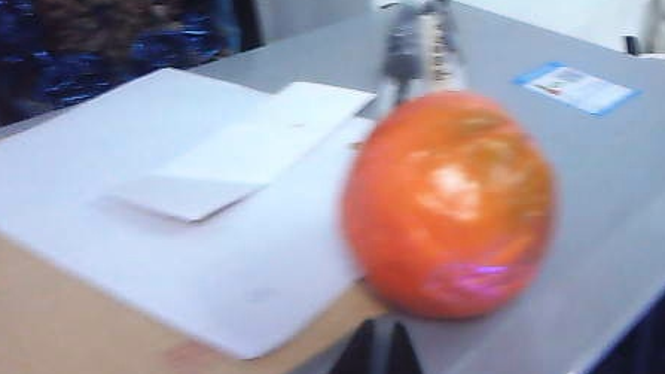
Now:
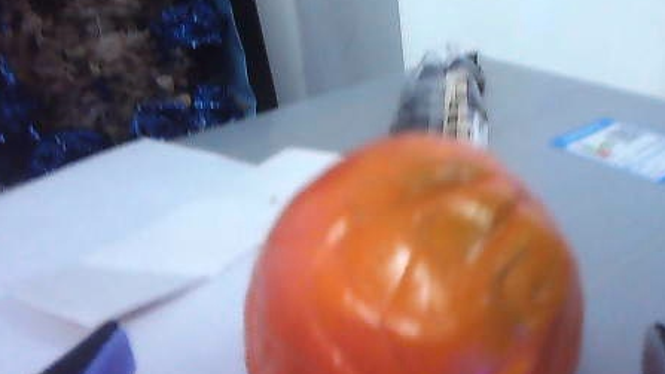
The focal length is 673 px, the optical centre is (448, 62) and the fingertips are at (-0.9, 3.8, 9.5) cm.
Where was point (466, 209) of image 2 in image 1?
[493, 145]
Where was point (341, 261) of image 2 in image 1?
[416, 177]
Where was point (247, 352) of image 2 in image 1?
[344, 230]
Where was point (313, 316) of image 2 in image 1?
[401, 208]
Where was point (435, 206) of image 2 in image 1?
[473, 143]
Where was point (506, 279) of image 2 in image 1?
[518, 187]
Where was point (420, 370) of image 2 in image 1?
[471, 238]
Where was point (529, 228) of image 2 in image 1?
[532, 157]
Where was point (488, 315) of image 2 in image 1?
[509, 207]
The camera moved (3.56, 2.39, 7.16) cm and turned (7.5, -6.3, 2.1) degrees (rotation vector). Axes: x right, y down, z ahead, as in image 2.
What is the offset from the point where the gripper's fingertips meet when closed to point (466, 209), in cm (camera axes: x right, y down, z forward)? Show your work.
Match in image 1: (493, 145)
Lens distortion: small
Without the rotation = (493, 145) rotated by (-7.5, 6.3, -2.1) degrees = (575, 235)
Shift in x = 575 - 466 = 109 px
Pixels from centre = 575 - 448 = 127 px
Depth = (focal length * move right - pixels from centre * move ahead) / shift = (673 * 3.56 - 127 * 7.16) / 109 = (2395.88 - 909.32) / 109 = 1486.56 / 109 = 13.6 cm
Right of the camera = (x - centre x) * depth / focal length = (466 - 448) * 13.6 / 673 = 0.4 cm
Down from the camera = (y - centre y) * depth / focal length = (209 - 62) * 13.6 / 673 = 3.0 cm
From the fingertips = (right, down, depth) - fingertips = (0.4, 3.0, 13.6) - (-0.9, 3.8, 9.5) = (1.3, -0.8, 4.1) cm
Between the fingers? no
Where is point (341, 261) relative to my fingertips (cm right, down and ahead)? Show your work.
Match in image 1: (416, 177)
Lens distortion: small
Without the rotation = (416, 177) rotated by (-7.5, 6.3, -2.1) degrees = (496, 270)
Shift in x = 496 - 341 = 155 px
Pixels from centre = 496 - 448 = 48 px
Depth = (focal length * move right - pixels from centre * move ahead) / shift = (673 * 3.56 - 48 * 7.16) / 155 = (2395.88 - 343.68) / 155 = 2052.2 / 155 = 13.2 cm
Right of the camera = (x - centre x) * depth / focal length = (341 - 448) * 13.2 / 673 = -2.1 cm
Down from the camera = (y - centre y) * depth / focal length = (261 - 62) * 13.2 / 673 = 3.9 cm
From the fingertips = (right, down, depth) - fingertips = (-2.1, 3.9, 13.2) - (-0.9, 3.8, 9.5) = (-1.2, 0.1, 3.7) cm
Between the fingers? no
